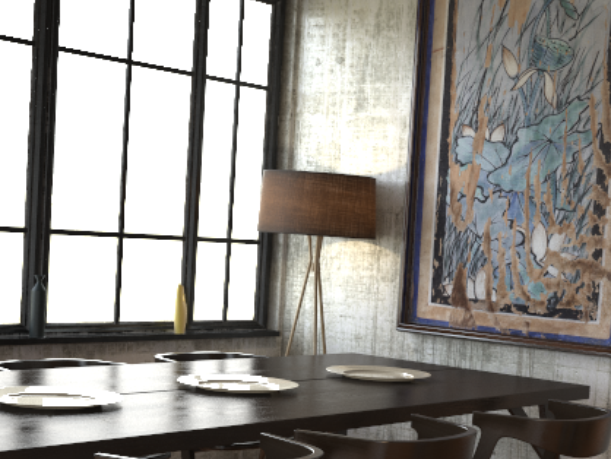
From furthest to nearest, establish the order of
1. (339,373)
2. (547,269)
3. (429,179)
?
(429,179) > (547,269) > (339,373)

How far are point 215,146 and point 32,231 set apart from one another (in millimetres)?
1517

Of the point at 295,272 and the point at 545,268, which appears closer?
the point at 545,268

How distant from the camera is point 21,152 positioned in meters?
7.50

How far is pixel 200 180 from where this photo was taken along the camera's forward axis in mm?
8516

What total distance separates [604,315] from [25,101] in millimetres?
3459

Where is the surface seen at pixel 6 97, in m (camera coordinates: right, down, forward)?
(-1.62, -0.71, 7.42)

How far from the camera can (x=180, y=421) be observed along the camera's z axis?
4675mm

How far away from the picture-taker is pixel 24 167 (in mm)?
7517

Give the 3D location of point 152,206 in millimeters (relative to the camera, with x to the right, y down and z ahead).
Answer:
(-935, -133, 8227)

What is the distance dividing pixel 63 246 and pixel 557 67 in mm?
3052

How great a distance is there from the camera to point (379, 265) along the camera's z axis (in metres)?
8.44

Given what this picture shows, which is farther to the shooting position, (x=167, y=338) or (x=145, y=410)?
(x=167, y=338)

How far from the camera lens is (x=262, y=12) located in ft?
29.1

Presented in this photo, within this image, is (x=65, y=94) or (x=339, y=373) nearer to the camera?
(x=339, y=373)

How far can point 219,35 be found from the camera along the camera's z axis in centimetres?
859

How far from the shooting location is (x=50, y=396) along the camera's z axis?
5121mm

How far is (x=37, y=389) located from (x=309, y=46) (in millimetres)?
4308

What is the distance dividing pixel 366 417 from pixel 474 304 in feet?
9.12

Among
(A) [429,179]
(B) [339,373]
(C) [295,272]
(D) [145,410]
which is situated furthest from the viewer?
(C) [295,272]

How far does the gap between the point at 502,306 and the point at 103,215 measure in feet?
8.01

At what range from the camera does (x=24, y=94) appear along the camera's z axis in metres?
7.50

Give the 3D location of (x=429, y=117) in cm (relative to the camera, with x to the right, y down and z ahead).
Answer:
(77, -70, 815)
